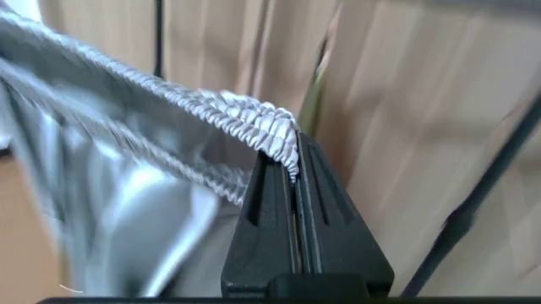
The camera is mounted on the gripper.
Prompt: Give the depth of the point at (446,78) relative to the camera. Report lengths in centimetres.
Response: 55.8 cm from the camera.

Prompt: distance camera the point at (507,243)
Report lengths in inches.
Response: 26.8 in.

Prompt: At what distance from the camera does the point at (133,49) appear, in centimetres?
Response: Roughly 86.1 cm from the viewpoint.

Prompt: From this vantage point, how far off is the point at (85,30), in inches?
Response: Roughly 35.9 in.

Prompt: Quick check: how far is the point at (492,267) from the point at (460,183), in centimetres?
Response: Estimated: 28.1 cm.

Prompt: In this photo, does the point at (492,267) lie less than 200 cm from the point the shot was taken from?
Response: yes

